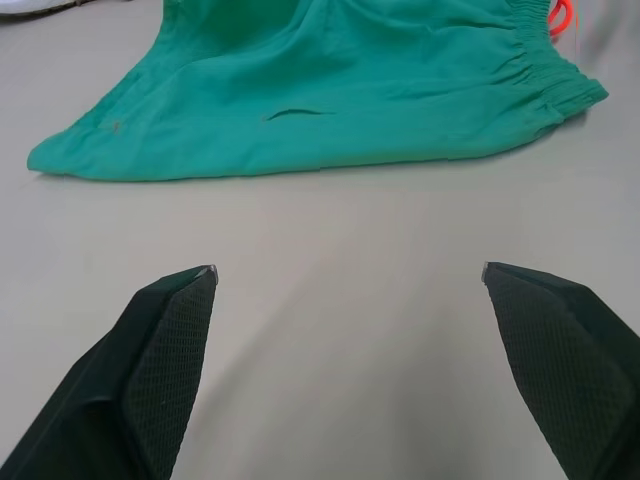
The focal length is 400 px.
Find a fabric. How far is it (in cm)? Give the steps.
Position in the image: (247, 87)
Edges: (110, 92), (580, 73)
Span in pixels = √((580 - 110)² + (92 - 73)²) = 470 px
Physical span ≈ 32.0 cm
Distance = focal length × physical span / span in pixels = 400 × 32.0 / 470 = 27.2 cm
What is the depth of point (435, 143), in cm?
20.9
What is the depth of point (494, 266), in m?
0.099
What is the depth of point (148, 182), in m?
0.236
